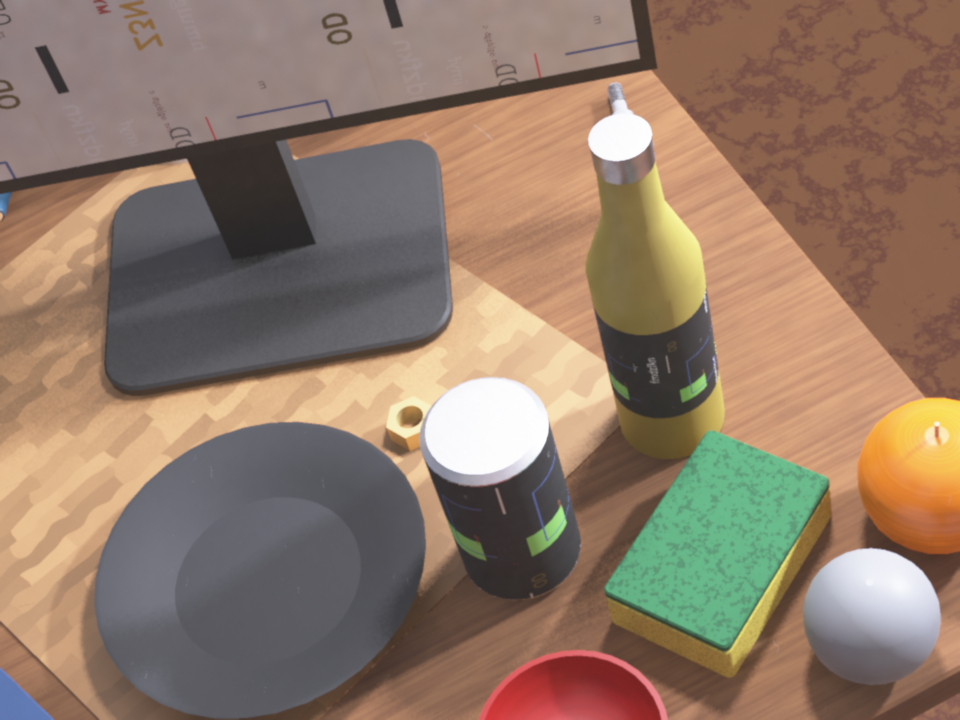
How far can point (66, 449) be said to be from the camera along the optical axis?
3.776 ft

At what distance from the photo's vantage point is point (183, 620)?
105.6 centimetres

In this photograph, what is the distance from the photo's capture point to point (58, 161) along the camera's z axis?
1112mm

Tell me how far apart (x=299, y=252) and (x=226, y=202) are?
0.200 feet

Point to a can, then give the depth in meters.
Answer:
[501, 487], 0.938 meters

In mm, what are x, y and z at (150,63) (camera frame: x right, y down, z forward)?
(-184, -165, 1057)

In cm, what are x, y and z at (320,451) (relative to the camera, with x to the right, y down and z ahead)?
(-9.2, 5.3, 109.4)

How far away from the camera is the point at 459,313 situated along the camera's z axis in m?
1.157

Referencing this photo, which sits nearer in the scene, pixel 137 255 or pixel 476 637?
pixel 476 637

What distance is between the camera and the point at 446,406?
3.158 feet

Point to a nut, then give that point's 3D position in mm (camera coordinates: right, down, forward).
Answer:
(403, 416), at (-45, 33, 1110)

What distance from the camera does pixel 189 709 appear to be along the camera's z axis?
1.001m

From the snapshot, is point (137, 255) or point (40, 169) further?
point (137, 255)

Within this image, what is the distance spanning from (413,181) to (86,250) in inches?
8.77

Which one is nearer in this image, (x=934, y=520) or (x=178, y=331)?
(x=934, y=520)

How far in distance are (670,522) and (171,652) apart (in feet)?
0.925

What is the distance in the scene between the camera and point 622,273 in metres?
0.949

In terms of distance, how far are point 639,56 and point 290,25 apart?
19.9 cm

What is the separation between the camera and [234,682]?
1.019m
